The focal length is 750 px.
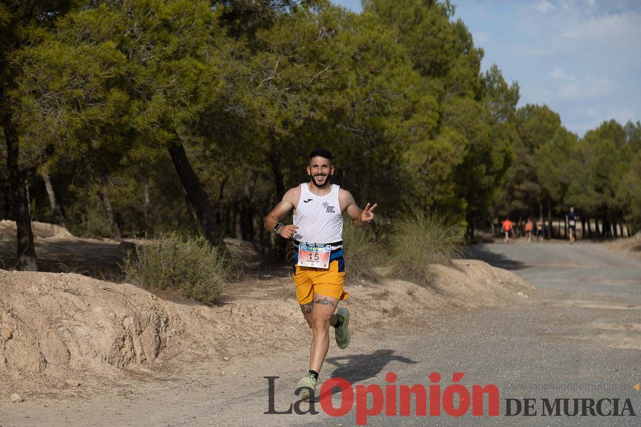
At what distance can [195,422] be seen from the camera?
5410 mm

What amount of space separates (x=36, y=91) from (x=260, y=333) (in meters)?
4.54

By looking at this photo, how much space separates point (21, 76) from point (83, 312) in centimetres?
417

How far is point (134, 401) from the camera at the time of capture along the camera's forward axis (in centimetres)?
613

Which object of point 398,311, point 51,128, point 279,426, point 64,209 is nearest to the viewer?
point 279,426

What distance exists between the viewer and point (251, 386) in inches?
267

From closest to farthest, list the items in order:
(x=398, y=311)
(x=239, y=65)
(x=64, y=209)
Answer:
(x=398, y=311) → (x=239, y=65) → (x=64, y=209)

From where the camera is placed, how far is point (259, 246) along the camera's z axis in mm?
21219

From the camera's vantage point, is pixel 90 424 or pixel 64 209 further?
pixel 64 209

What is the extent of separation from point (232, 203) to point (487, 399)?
30601mm

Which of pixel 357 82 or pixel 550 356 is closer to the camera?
pixel 550 356

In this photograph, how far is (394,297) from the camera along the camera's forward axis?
12633mm

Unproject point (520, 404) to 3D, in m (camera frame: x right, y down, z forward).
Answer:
(1.57, 1.50, 5.91)

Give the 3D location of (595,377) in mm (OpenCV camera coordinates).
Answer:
(2604, 1548, 7113)

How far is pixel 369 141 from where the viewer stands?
1956 centimetres

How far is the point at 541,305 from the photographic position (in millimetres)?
14898

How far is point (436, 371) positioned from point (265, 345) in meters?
2.32

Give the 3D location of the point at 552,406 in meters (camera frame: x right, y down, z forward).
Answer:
(1.81, 1.51, 5.86)

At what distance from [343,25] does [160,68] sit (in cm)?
1019

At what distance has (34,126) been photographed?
10016 mm

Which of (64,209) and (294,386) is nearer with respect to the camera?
(294,386)

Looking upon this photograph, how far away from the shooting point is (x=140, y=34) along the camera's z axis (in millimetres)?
11141

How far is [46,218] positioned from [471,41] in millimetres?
20310
